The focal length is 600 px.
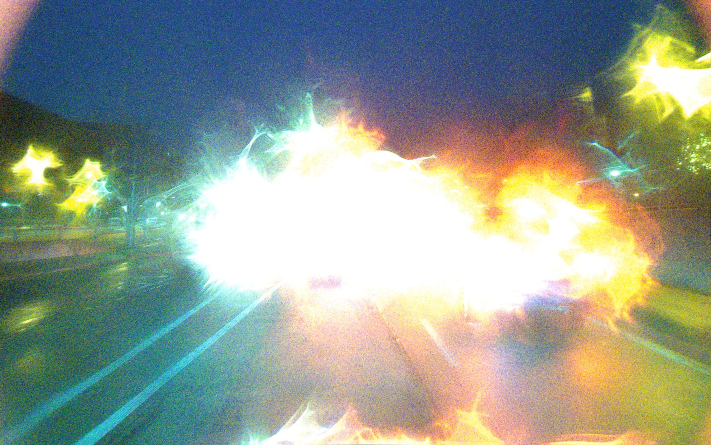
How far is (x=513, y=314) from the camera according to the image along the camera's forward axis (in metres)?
8.04

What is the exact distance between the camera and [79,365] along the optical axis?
6.31 m

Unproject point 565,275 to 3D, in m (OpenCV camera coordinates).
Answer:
(2.75, 0.73, 8.06)

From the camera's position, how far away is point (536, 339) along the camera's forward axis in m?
7.84

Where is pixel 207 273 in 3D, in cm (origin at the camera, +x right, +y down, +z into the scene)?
(-415, 141, 1617)

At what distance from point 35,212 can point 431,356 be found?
59817mm

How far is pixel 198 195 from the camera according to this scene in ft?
126

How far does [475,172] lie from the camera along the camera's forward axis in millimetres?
59625

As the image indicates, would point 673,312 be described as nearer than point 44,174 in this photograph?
Yes

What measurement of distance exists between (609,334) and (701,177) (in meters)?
6.89

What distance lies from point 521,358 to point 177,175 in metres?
35.6

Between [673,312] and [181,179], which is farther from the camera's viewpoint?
[181,179]

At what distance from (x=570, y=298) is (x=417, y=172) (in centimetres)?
5419

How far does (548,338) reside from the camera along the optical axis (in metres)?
7.99

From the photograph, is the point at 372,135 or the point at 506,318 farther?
the point at 372,135

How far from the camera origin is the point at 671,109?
121 ft

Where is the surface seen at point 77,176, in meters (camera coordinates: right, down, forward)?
(-27.57, -3.93, 58.15)

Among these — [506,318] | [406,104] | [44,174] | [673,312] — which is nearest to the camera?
[506,318]

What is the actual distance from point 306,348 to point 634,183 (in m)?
12.6

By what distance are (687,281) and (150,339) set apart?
37.2 ft

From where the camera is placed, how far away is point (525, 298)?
8.09 metres

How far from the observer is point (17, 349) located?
272 inches

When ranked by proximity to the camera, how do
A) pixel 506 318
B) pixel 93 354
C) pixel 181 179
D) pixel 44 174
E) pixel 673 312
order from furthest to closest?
1. pixel 44 174
2. pixel 181 179
3. pixel 673 312
4. pixel 506 318
5. pixel 93 354
